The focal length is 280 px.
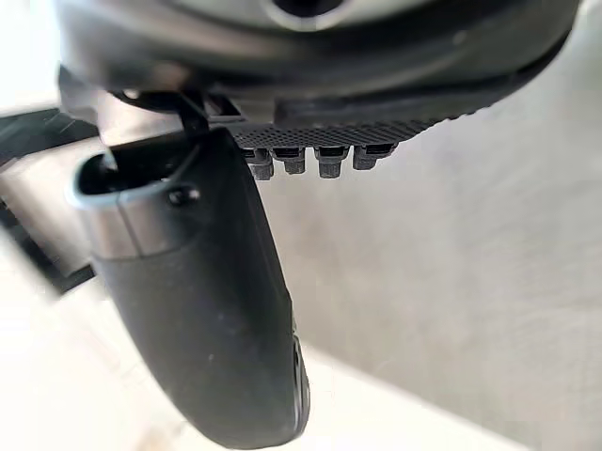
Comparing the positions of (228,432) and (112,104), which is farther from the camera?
(228,432)

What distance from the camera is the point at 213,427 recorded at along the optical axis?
66mm

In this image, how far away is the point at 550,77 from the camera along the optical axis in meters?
0.463

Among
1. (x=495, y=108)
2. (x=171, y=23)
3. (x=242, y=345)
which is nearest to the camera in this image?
(x=171, y=23)

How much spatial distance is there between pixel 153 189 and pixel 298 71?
0.029 m

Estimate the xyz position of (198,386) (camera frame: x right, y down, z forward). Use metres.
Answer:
(-0.022, 0.033, 0.060)

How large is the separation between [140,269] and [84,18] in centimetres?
3.7

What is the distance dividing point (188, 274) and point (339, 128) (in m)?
0.057

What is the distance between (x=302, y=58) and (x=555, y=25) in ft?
0.129

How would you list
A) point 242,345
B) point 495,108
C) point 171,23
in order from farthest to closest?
point 495,108
point 242,345
point 171,23

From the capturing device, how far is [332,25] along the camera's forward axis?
40 millimetres

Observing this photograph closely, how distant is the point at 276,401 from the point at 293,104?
0.068 meters

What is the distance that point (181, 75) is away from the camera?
0.148 ft

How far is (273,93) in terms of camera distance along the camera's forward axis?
4.9cm

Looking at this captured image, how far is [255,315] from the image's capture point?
0.059m

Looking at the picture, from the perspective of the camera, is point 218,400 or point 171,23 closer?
point 171,23

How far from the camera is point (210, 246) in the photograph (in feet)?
0.164

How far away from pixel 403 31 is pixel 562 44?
3.0 cm

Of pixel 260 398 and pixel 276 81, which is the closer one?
pixel 276 81

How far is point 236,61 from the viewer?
43 millimetres

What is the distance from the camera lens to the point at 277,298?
67 millimetres

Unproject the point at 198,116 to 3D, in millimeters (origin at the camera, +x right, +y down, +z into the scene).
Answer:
(-20, -21, 53)

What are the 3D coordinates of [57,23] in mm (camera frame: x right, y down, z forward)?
(-35, -29, 39)
